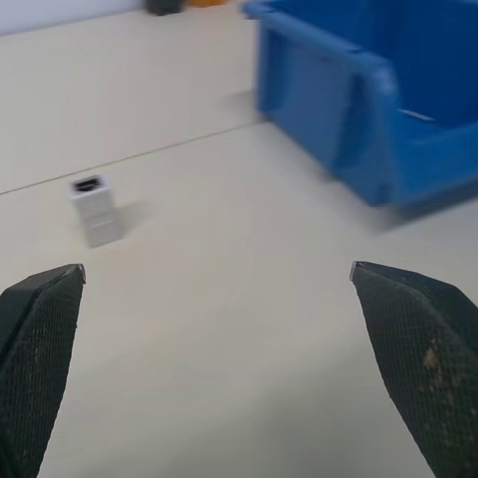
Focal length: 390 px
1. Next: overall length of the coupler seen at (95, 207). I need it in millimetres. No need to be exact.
37 mm
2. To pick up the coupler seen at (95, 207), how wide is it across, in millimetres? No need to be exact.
20 mm
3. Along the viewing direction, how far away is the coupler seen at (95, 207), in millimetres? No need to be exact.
208 mm
